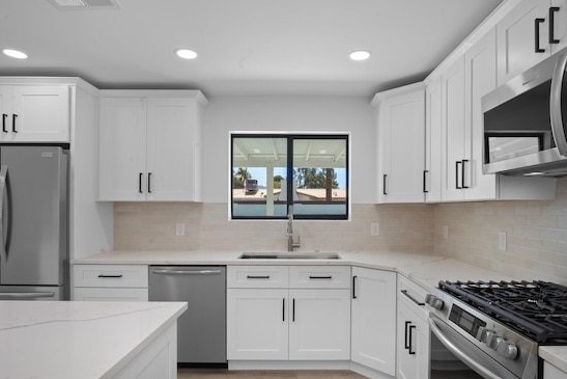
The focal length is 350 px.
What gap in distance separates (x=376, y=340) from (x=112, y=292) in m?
2.14

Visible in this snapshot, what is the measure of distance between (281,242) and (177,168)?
1.21 m

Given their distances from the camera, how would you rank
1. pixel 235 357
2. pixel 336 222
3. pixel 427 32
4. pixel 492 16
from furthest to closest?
pixel 336 222
pixel 235 357
pixel 427 32
pixel 492 16

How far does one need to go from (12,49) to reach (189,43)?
1.29 meters

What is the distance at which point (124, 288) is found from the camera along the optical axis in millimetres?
2869

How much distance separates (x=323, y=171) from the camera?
143 inches

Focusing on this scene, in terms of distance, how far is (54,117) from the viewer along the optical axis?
2.94 metres

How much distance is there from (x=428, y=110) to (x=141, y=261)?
8.63 ft

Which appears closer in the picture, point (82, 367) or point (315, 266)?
point (82, 367)

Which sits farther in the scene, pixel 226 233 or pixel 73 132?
pixel 226 233

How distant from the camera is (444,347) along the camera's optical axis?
1.61 metres

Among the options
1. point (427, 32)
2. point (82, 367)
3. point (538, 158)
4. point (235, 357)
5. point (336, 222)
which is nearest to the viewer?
point (82, 367)

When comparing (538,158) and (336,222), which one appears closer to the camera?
(538,158)

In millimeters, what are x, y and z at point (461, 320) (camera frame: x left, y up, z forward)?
(-756, -553, 1425)

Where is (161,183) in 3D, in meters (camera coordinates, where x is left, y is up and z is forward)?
(1.10, 0.05, 3.20)

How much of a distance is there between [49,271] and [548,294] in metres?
3.26

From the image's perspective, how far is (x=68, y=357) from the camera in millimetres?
984

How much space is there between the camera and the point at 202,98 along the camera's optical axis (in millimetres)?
3337

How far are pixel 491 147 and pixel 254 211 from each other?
7.89 feet

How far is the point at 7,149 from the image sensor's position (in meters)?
2.74

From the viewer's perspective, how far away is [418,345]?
80.3 inches

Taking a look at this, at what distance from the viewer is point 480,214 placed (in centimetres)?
253

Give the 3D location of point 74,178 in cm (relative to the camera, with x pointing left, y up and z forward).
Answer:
(170, 9, 291)
